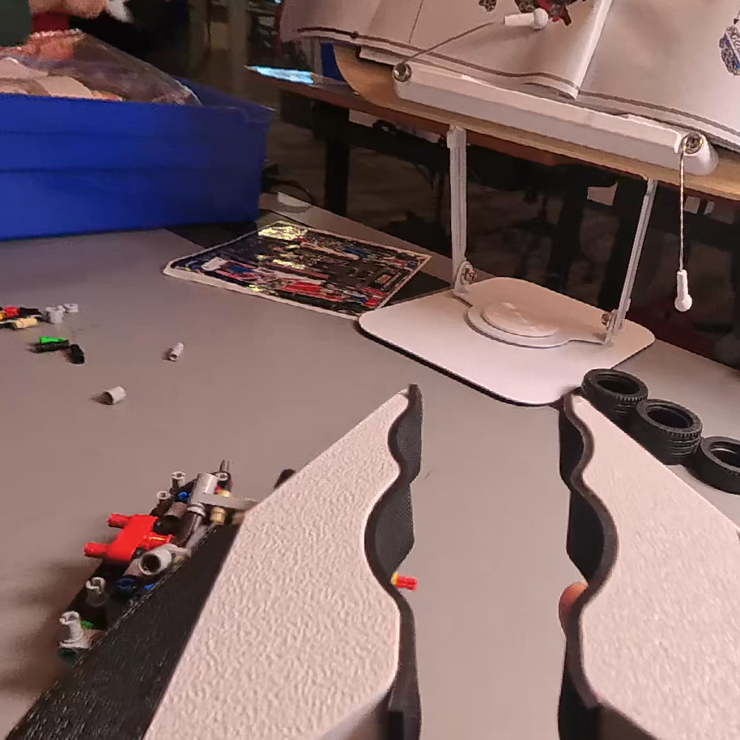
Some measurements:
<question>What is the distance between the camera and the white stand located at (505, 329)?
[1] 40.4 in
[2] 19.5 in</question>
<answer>2</answer>
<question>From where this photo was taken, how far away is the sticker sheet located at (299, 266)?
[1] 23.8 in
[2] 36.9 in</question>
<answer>1</answer>
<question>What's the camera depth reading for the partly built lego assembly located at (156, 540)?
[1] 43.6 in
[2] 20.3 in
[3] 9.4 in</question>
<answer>3</answer>
